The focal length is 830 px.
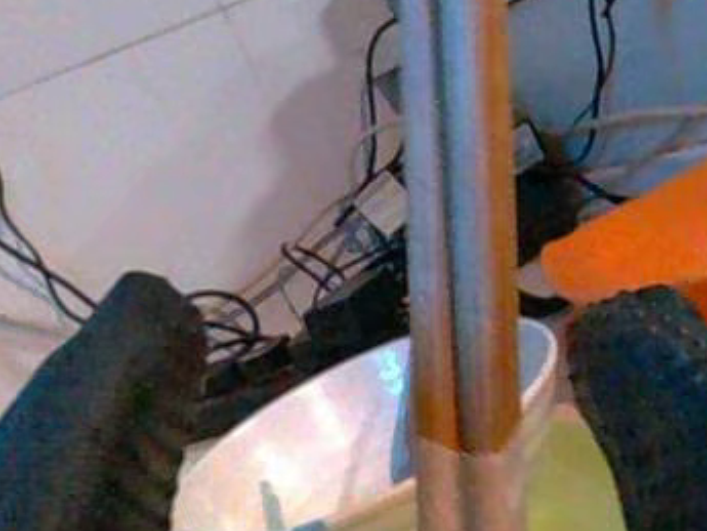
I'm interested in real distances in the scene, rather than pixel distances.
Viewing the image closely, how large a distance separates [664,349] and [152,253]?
72.7 centimetres

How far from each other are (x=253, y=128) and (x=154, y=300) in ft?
2.450

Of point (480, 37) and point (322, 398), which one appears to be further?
point (322, 398)

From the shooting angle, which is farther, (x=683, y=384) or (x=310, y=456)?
(x=310, y=456)

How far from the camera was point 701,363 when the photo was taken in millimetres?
81

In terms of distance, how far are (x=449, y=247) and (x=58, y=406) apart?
0.136 feet

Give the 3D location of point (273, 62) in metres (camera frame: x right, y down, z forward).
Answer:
(-0.083, -0.208, 0.836)

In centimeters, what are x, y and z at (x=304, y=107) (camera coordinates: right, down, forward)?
(-5.1, -16.2, 84.2)

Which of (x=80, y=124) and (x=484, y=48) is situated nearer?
(x=484, y=48)

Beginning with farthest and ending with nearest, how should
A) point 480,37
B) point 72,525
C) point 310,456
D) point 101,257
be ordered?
point 101,257
point 310,456
point 480,37
point 72,525

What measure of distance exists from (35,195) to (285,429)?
47.6 centimetres

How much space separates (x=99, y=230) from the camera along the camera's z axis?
75.9 centimetres

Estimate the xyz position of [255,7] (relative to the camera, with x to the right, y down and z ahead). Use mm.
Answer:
(-101, -264, 832)

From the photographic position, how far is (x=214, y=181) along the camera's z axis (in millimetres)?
805

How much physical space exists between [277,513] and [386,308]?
248 mm

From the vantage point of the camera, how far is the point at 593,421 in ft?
0.311

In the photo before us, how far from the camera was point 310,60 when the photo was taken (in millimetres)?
849

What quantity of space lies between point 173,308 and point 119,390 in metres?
0.021

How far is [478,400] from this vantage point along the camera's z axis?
84mm

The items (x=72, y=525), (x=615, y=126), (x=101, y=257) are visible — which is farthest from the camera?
(x=101, y=257)

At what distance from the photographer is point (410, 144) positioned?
0.086 meters

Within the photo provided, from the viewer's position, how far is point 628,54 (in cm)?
60.0

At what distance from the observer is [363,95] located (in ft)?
2.838
